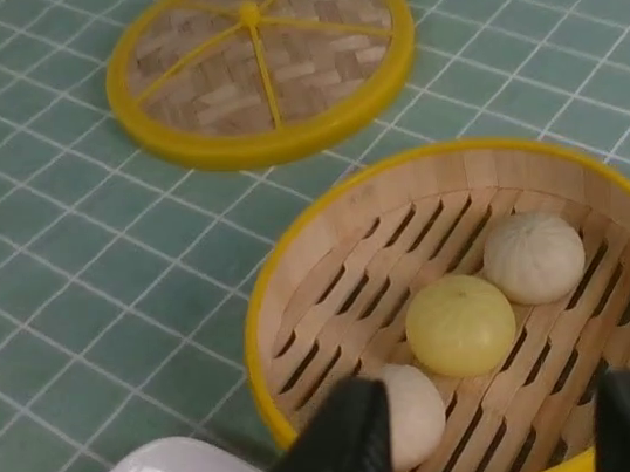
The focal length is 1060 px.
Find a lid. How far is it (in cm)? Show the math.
Location: (261, 63)
Edge pixels: (108, 92), (412, 35)
Apparent span = sqrt((412 - 108)^2 + (92 - 35)^2) = 309 px
True span ≈ 22.1 cm
Distance = focal length * true span / apparent span = 1060 * 22.1 / 309 = 75.8 cm
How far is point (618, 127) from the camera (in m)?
0.694
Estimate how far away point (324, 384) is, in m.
0.539
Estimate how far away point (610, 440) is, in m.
0.104
